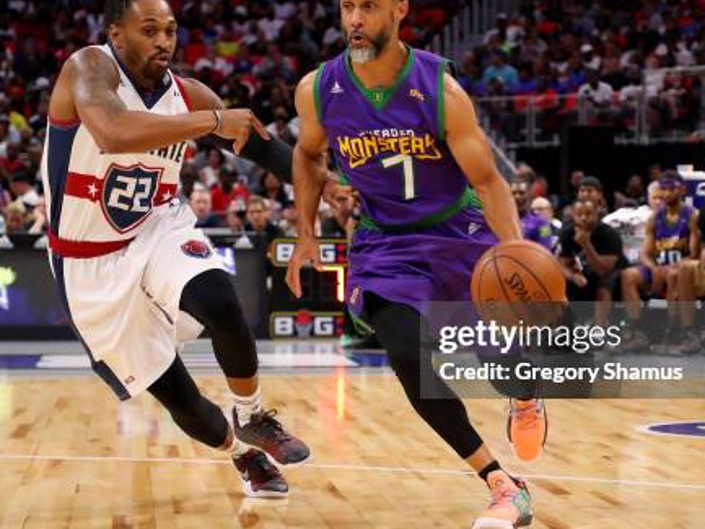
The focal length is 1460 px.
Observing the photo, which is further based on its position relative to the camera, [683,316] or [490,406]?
[683,316]

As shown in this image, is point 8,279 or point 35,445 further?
point 8,279

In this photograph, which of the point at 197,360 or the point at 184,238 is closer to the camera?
the point at 184,238

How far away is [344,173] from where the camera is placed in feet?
18.4

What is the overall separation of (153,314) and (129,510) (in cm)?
77

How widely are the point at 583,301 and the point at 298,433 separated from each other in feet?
17.0

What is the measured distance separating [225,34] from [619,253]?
36.2ft

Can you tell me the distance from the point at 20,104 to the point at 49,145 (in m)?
14.9

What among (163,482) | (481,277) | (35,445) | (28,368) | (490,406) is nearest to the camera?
(481,277)

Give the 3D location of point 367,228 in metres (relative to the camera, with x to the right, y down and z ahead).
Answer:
(0.06, -0.14, 5.63)

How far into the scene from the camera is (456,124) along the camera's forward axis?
5319mm

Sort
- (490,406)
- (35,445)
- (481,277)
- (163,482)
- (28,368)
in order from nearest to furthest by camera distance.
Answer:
(481,277) < (163,482) < (35,445) < (490,406) < (28,368)

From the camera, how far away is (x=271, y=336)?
545 inches

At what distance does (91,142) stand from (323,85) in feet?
2.97

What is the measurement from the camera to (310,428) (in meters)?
8.30

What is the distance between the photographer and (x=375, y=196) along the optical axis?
5549 millimetres

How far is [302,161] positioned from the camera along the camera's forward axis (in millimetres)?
5773

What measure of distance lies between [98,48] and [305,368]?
271 inches

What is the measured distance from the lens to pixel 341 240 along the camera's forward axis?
1240cm

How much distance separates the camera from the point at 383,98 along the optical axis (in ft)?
17.8

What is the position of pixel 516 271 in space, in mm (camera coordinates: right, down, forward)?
(571, 22, 5096)

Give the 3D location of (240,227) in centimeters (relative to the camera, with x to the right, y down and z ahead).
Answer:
(-114, -38, 1485)

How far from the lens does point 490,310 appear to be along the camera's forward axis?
5.24 m
